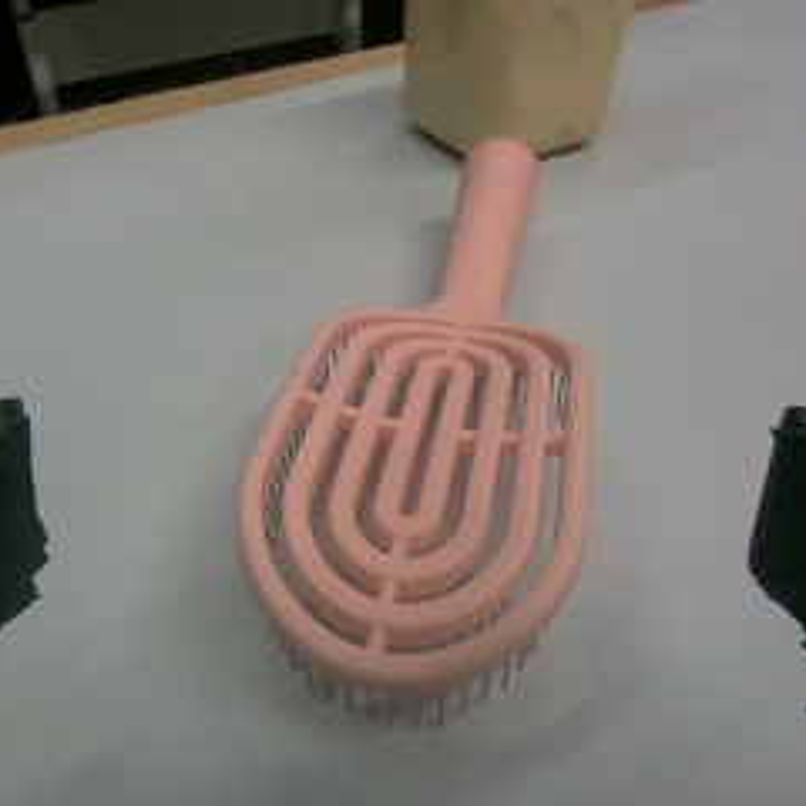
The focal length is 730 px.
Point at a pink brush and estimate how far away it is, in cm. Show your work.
Position in the image: (411, 508)
Endpoints: (301, 359), (586, 502)
Apparent size = sqrt((586 - 301)**2 + (502 - 359)**2) = 319 px
Real size ~ 7.6 cm
Depth = focal length * real size / apparent size = 730 * 7.6 / 319 = 17.4 cm
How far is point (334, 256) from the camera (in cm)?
29.5
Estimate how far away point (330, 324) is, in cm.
19.9
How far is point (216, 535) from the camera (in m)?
0.193
